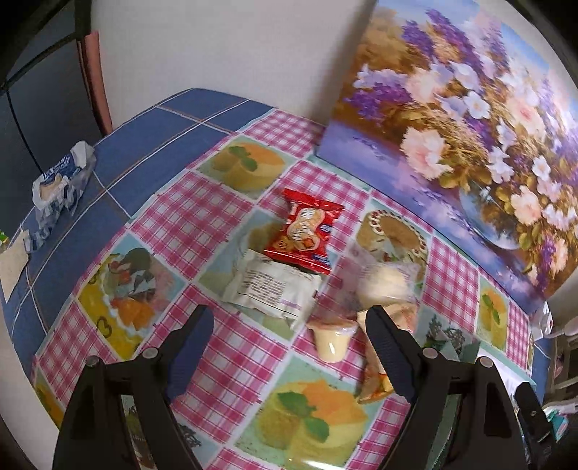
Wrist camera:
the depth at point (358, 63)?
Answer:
~8.8 inches
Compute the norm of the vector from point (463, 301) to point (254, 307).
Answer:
~11.9 inches
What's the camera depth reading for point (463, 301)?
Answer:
~9.9 inches
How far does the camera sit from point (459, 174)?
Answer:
~9.6 inches
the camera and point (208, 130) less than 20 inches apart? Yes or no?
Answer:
yes
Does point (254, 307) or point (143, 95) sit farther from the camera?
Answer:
point (143, 95)
